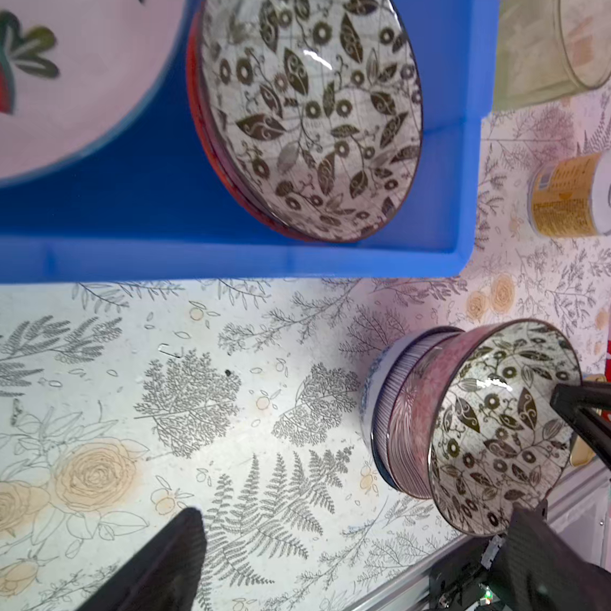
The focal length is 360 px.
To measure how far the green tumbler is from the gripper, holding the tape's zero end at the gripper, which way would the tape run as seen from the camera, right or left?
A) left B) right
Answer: B)
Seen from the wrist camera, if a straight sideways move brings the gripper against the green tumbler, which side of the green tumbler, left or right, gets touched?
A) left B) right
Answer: A)
